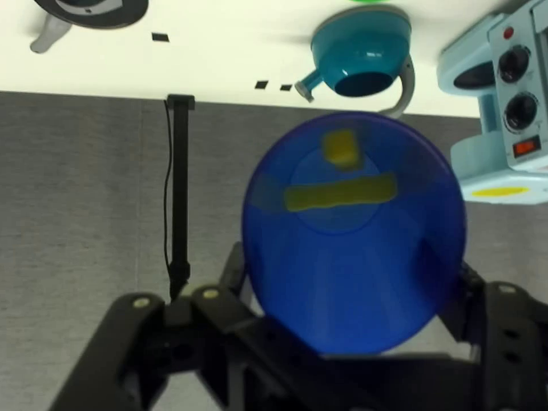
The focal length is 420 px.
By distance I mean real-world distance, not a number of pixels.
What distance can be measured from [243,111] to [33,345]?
2.778ft

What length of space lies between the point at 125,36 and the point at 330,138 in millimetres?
495

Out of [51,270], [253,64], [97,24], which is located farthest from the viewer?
[51,270]

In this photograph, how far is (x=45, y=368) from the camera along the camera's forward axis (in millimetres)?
1038

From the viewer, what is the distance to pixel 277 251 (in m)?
0.150

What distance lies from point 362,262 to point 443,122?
1.261m

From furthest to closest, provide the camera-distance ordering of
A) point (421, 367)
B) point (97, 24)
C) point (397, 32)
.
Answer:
1. point (397, 32)
2. point (97, 24)
3. point (421, 367)

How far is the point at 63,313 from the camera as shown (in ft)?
3.501

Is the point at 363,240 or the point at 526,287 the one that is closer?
the point at 363,240

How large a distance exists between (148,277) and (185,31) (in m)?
0.743

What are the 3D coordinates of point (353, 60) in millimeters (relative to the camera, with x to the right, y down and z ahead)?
(94, -173, 506)

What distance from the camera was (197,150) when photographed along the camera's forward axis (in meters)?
1.195

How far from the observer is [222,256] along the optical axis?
1.156m

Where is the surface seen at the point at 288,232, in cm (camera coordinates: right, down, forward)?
(0.5, 1.0, 15.4)

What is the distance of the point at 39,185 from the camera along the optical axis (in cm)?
110.7

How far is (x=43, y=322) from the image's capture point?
1057 millimetres

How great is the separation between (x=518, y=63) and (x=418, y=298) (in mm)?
439

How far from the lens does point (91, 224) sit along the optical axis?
1114 millimetres

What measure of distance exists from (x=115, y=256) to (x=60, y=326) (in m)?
0.222

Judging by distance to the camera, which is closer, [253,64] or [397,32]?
[397,32]

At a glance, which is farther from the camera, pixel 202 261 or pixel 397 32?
pixel 202 261

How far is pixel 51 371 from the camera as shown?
3.408ft

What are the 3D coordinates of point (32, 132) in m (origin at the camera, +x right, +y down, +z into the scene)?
(-0.662, -0.200, 1.118)
